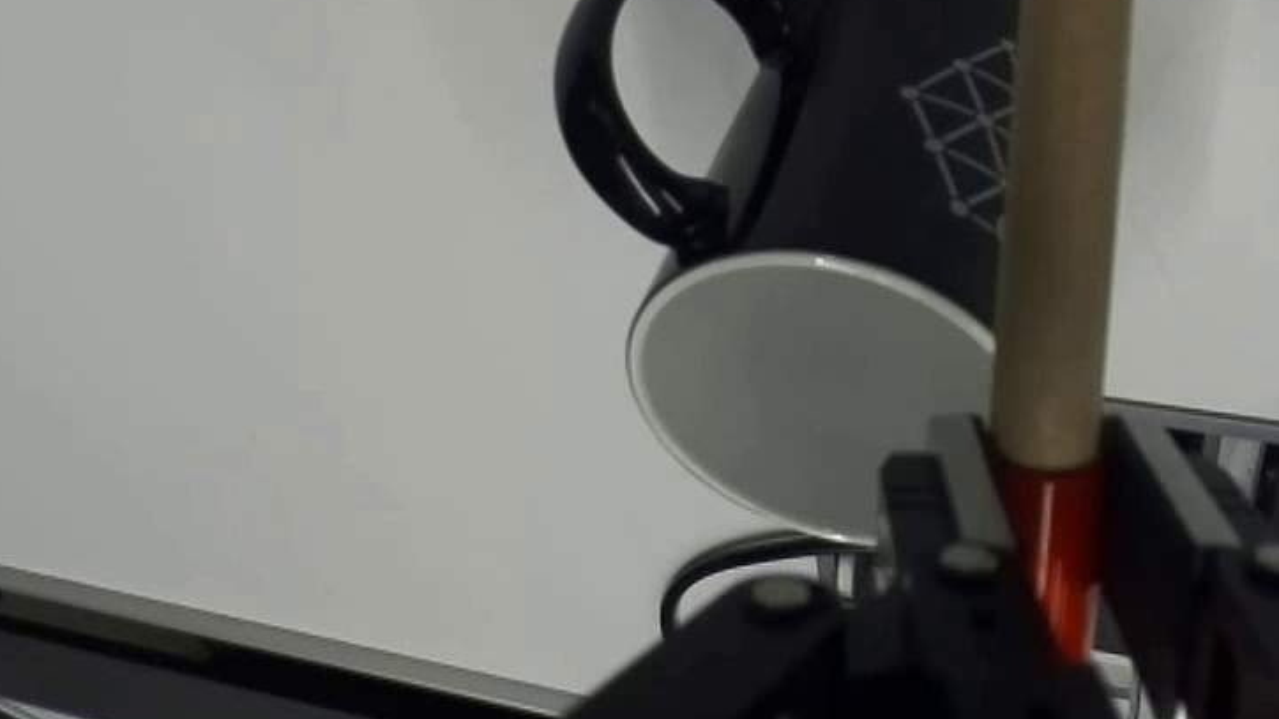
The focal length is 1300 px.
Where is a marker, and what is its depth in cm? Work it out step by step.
Position in the image: (1073, 110)
Opposite edges: (1007, 183), (1119, 190)
Span in pixels = √((1119 - 1007)² + (190 - 183)²) = 112 px
Physical span ≈ 1.3 cm
Distance from the camera = focal length × physical span / span in pixels = 1300 × 1.3 / 112 = 15.1 cm
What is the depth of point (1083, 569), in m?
0.16
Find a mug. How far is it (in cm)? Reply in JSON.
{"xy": [862, 142], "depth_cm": 24.2}
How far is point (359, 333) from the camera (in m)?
0.44
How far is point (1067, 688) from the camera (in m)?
0.10
